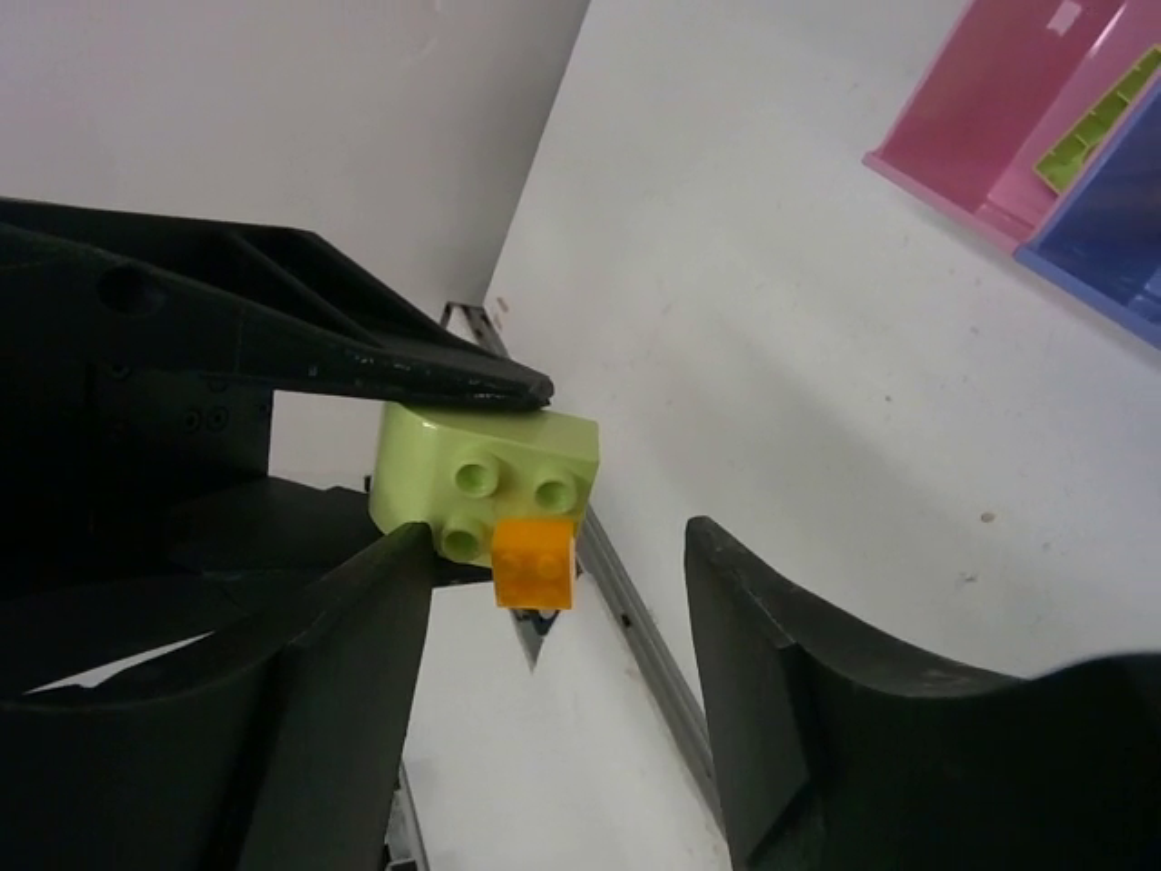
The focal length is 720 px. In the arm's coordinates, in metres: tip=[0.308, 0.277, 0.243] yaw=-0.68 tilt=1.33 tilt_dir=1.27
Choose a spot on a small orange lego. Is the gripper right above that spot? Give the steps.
Small orange lego: at (534, 554)
Going straight down, the gripper lands at: (559, 533)
Gap right in the image ≈ 0.001 m
Gap up in the image ≈ -0.004 m
Image right, in the arm's axes = (cos(yaw), sin(yaw)) = (cos(-0.68), sin(-0.68)) = (0.778, -0.629)
Image up, in the arm's axes = (-sin(yaw), cos(yaw)) = (0.629, 0.778)
Move = gap right × image right + gap up × image up = 0.001 × (0.778, -0.629) + (-0.004) × (0.629, 0.778) = (-0.002, -0.004) m
New position = tip + move = (0.308, 0.277) + (-0.002, -0.004) = (0.306, 0.273) m
Distance to move = √((-0.002)² + (-0.004)²) = 0.004 m
Lined up (within 0.02 m)? 0.004 < 0.02, so yes
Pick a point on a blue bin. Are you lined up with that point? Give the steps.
Blue bin: at (1098, 245)
Going straight down, the gripper lands at: (559, 533)
Gap right in the image ≈ 0.046 m
Gap up in the image ≈ 0.095 m
Image right, in the arm's axes = (cos(yaw), sin(yaw)) = (cos(-0.68), sin(-0.68)) = (0.778, -0.629)
Image up, in the arm's axes = (-sin(yaw), cos(yaw)) = (0.629, 0.778)
Move = gap right × image right + gap up × image up = 0.046 × (0.778, -0.629) + 0.095 × (0.629, 0.778) = (0.096, 0.045) m
New position = tip + move = (0.308, 0.277) + (0.096, 0.045) = (0.404, 0.322) m
Distance to move = √(0.096² + 0.045²) = 0.106 m
Lined up (within 0.02 m)? 0.106 ≥ 0.02, so no
